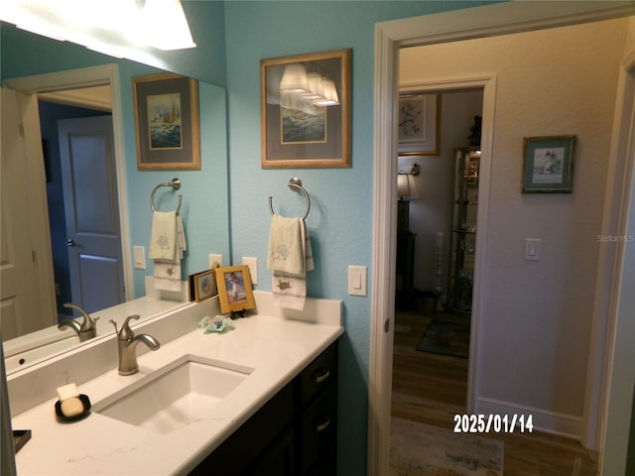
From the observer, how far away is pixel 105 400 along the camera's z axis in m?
1.12

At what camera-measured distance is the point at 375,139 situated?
1.52 m

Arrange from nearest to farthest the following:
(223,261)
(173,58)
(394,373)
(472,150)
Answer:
(173,58) → (223,261) → (394,373) → (472,150)

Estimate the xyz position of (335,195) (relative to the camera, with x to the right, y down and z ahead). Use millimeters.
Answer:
(74, -170, 1625)

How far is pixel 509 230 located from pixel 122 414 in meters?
2.11

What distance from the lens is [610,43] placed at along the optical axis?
2.03 metres

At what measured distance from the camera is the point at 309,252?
165 centimetres

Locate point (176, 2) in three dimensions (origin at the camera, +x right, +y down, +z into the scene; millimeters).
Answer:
(-458, -764, 1310)

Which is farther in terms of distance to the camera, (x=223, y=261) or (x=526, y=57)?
(x=526, y=57)

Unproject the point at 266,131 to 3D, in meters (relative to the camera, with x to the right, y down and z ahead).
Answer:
(-0.22, -0.45, 1.71)

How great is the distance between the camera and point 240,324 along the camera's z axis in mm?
1707

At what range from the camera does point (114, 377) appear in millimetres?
1245

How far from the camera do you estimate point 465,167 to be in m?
4.22

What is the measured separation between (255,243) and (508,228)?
1.48m

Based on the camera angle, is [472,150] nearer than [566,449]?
No

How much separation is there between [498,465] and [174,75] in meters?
2.42

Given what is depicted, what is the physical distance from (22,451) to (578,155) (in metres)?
2.54

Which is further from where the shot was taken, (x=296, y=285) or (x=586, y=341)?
(x=586, y=341)

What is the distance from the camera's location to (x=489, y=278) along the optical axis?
7.89 ft

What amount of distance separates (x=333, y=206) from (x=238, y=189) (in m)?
0.46

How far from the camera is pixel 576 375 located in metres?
2.28

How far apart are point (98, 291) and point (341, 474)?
127 centimetres

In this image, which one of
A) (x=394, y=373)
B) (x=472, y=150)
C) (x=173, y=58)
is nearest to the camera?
(x=173, y=58)
